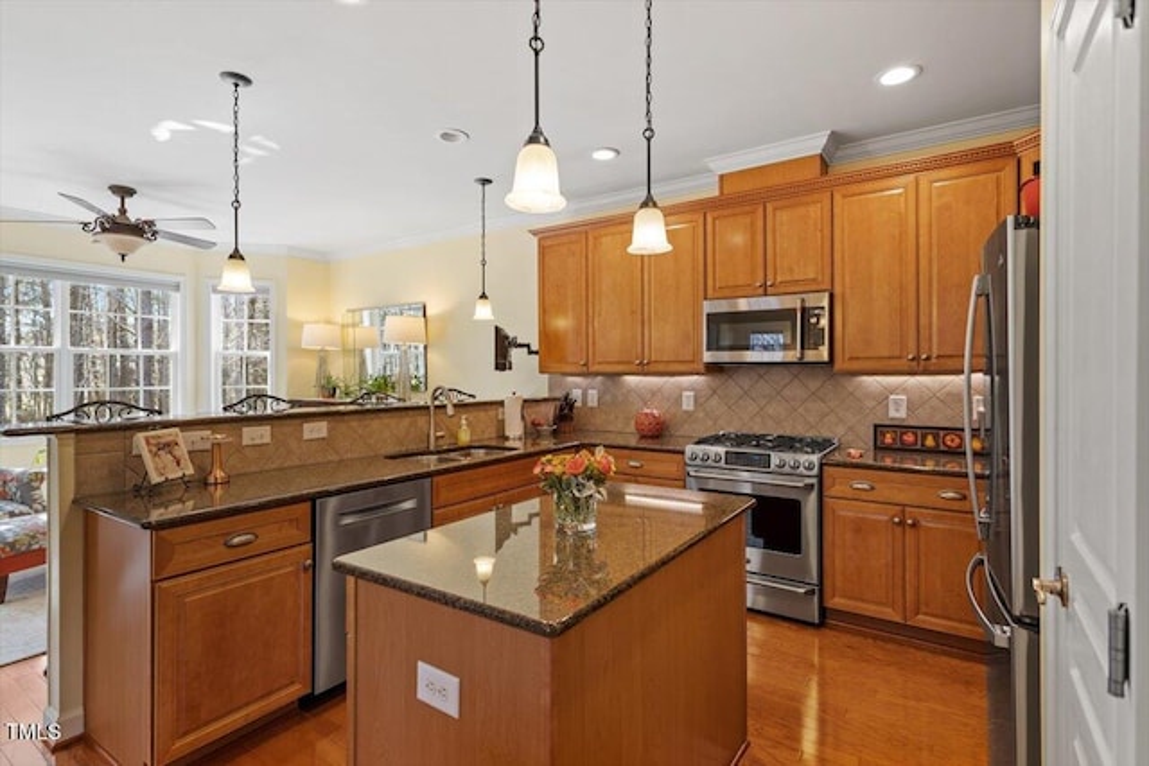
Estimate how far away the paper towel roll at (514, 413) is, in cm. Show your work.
Edge pixels: (512, 392), (514, 441)
Physical size ≈ 35.4 cm
Size in the image = sqrt((514 - 512)^2 + (441 - 392)^2) = 49 px
Focal length ≈ 590 px
Distance = focal length * physical size / size in the image = 590 * 35.4 / 49 = 426.2 cm
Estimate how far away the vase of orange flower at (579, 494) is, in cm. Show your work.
Edge pixels: (580, 448), (580, 532)
Physical size ≈ 24.0 cm
Size in the image = 532 - 448 = 84 px
Distance = focal length * physical size / size in the image = 590 * 24.0 / 84 = 168.6 cm
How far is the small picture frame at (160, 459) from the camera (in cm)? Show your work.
Edge pixels: (155, 429), (172, 481)
Physical size ≈ 21.9 cm
Size in the image = sqrt((172 - 155)^2 + (481 - 429)^2) = 55 px
Distance = focal length * physical size / size in the image = 590 * 21.9 / 55 = 234.9 cm
